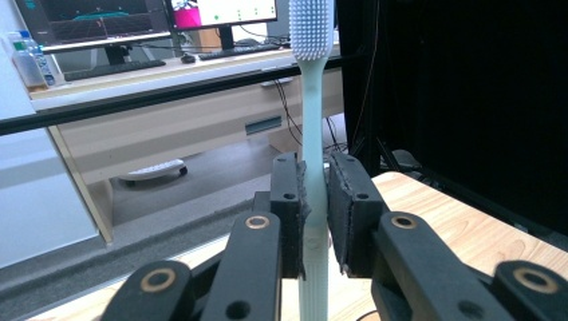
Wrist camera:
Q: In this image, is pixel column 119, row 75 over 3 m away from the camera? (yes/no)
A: No.
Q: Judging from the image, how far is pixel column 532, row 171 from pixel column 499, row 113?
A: 0.23 m.
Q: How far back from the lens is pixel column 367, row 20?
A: 1.27 m.
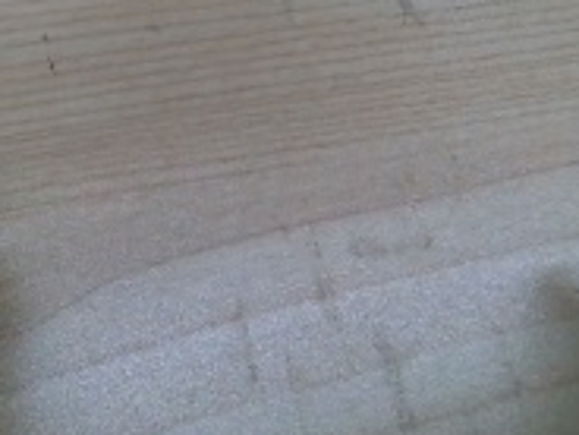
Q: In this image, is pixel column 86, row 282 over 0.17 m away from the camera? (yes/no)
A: No.
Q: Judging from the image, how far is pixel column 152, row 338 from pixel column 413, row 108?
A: 0.06 m.
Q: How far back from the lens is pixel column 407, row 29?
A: 0.12 m.
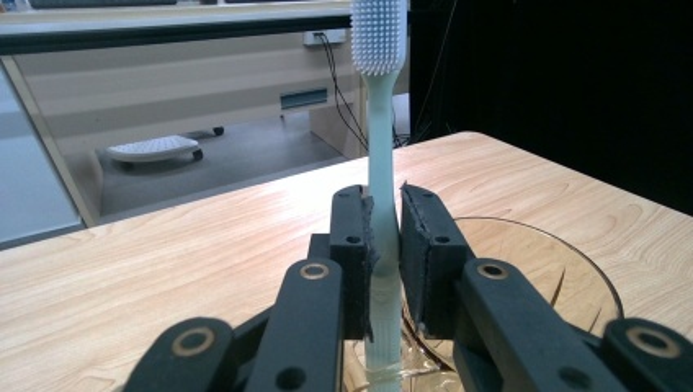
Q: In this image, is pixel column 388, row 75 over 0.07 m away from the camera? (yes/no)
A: Yes.
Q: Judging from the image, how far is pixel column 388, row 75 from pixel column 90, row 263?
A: 0.31 m.
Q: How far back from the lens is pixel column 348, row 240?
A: 0.08 m.
